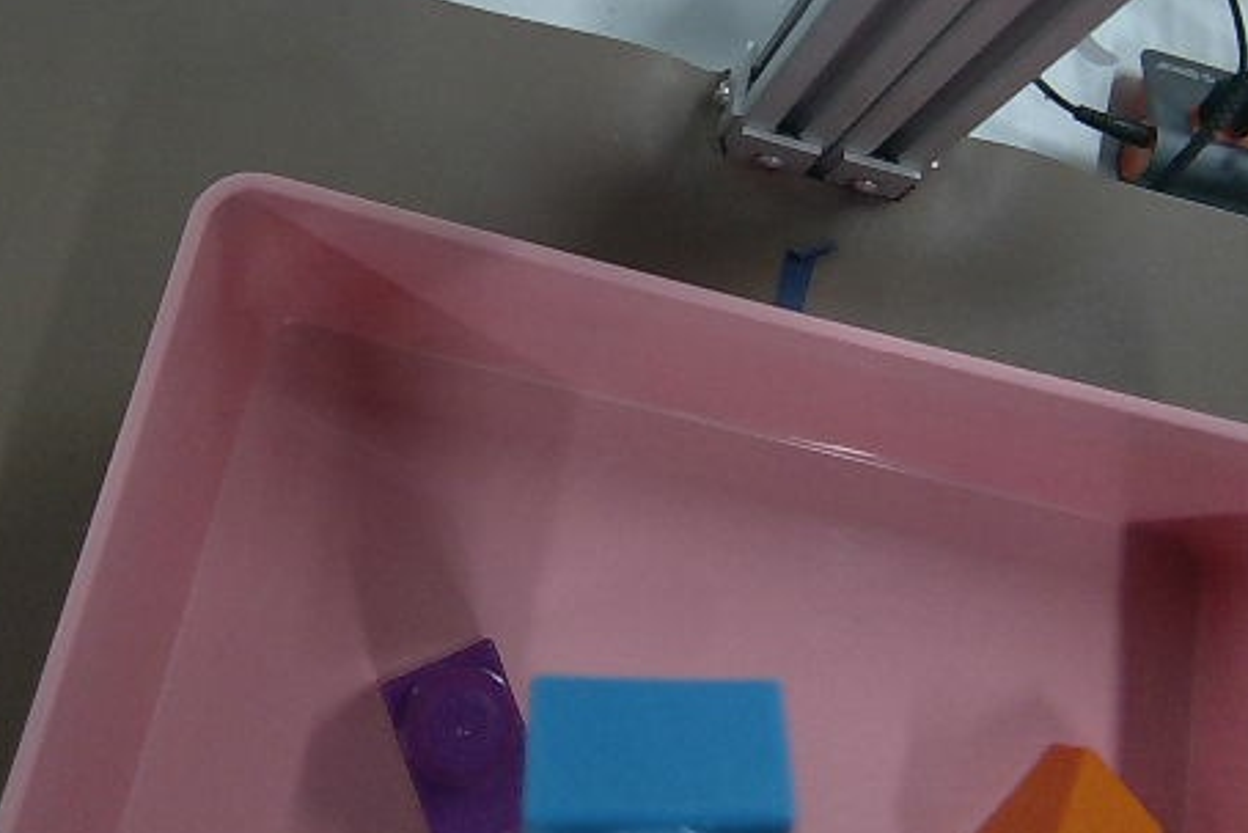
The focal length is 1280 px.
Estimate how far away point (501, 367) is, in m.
0.39
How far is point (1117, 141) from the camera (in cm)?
56.3
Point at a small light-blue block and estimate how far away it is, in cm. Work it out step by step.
Pixel: (625, 757)
Edges: (526, 779), (792, 786)
Size in pixels = sqrt((792 - 526)^2 + (786 - 779)^2) = 266 px
True size: about 2.9 cm
Distance = focal length * true size / size in pixels = 1280 * 2.9 / 266 = 14.0 cm
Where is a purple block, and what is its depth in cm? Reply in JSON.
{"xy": [454, 716], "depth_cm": 32.0}
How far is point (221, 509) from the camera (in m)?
0.37
